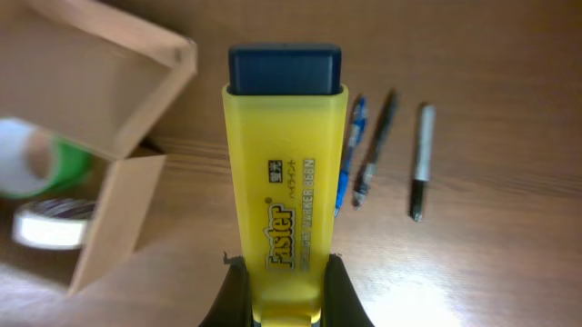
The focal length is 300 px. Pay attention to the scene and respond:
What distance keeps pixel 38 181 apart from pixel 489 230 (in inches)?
21.46

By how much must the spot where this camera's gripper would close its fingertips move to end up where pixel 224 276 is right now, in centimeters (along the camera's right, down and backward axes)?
(-8.0, 10.7, -27.2)

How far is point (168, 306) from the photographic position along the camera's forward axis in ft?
1.217

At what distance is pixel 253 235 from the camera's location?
7.7 cm

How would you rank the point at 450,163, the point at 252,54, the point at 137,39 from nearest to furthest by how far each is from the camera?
the point at 252,54
the point at 137,39
the point at 450,163

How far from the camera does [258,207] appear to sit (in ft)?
0.238

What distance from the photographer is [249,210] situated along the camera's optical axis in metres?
0.073

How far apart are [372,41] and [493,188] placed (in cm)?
23.0

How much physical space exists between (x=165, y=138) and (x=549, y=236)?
485 millimetres

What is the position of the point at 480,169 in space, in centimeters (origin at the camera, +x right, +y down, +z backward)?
(23.3, 0.8, -35.4)

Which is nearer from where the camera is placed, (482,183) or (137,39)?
(137,39)

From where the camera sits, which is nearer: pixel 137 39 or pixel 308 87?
pixel 308 87

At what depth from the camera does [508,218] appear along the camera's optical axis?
0.359m

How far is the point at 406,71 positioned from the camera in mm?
346

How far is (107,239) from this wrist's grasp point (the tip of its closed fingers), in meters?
0.263

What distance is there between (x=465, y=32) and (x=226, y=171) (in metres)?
0.325

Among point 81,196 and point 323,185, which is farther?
point 81,196

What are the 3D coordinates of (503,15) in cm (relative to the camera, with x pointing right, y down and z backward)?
(25.1, -17.2, -34.0)

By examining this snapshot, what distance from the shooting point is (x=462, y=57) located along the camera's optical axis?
0.344 m

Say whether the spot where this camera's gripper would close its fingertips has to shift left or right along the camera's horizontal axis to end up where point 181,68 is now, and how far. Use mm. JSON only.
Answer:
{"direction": "left", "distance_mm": 113}

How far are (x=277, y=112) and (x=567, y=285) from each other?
491 mm

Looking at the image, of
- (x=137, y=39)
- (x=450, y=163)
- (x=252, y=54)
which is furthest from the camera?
(x=450, y=163)

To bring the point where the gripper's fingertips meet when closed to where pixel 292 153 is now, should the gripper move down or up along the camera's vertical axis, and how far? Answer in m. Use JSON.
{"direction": "up", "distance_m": 0.037}

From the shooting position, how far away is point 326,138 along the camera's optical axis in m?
0.064

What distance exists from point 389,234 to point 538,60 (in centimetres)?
27.0

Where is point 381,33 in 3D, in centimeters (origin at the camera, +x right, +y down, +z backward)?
(10.9, -15.2, -34.3)

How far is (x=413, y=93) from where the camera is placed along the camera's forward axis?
0.348 m
